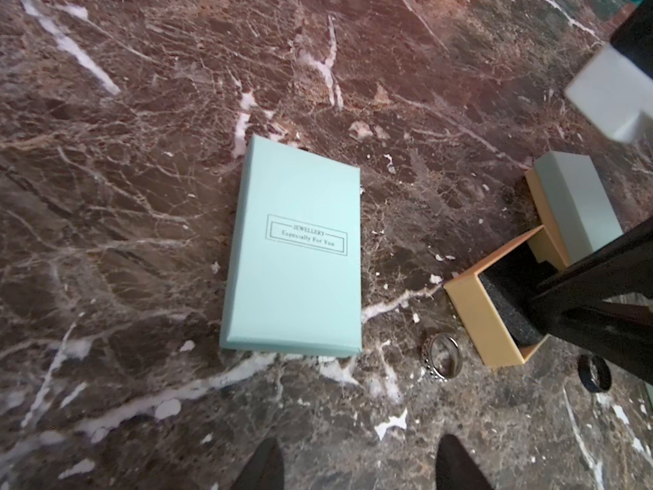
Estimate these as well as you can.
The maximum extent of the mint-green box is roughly 3.2 inches.
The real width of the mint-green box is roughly 2.0 inches.
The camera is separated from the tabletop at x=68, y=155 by 5.7 inches.
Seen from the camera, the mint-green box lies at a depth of 5.7 inches.
